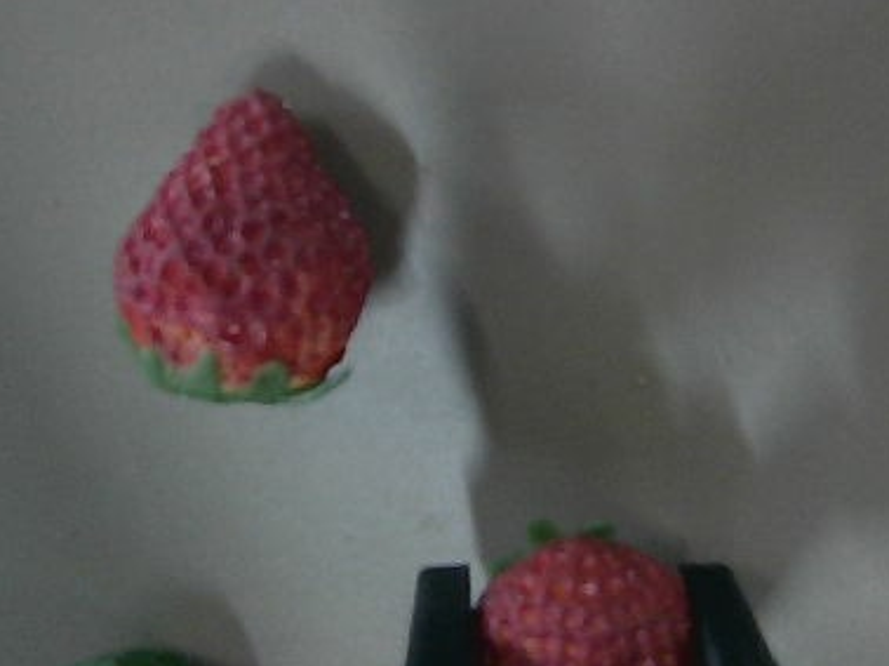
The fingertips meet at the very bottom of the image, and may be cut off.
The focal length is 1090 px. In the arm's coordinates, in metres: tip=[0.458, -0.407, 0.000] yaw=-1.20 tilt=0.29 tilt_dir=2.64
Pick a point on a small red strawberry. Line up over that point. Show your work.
Small red strawberry: at (241, 271)
Going straight down, the gripper lands at: (575, 634)
Offset right in the image ≈ -0.035 m
Offset up in the image ≈ 0.063 m
Image right, in the arm's axes = (cos(yaw), sin(yaw)) = (cos(-1.20), sin(-1.20)) = (0.362, -0.932)
Image up, in the arm's axes = (-sin(yaw), cos(yaw)) = (0.932, 0.362)
Move = offset right × image right + offset up × image up = -0.035 × (0.362, -0.932) + 0.063 × (0.932, 0.362) = (0.046, 0.055) m
Goal = tip + move = (0.458, -0.407) + (0.046, 0.055) = (0.504, -0.352) m
Length of the move = √(0.046² + 0.055²) = 0.072 m
Lined up before the move (within 0.02 m)? 0.072 ≥ 0.02, so no
